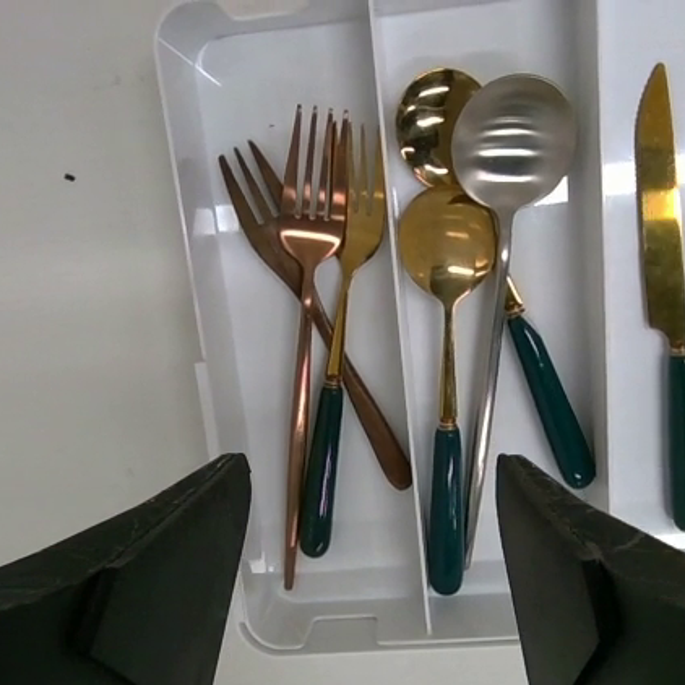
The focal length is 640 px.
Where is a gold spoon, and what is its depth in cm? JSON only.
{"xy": [447, 234], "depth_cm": 26.0}
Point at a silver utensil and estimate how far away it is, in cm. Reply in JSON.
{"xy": [515, 129], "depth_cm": 23.6}
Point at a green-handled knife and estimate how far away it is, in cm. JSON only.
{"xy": [653, 145], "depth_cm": 25.5}
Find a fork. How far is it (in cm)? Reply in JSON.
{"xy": [310, 226], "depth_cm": 26.5}
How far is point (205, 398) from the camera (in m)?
0.259
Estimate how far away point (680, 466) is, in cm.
27.9
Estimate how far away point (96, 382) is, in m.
0.300
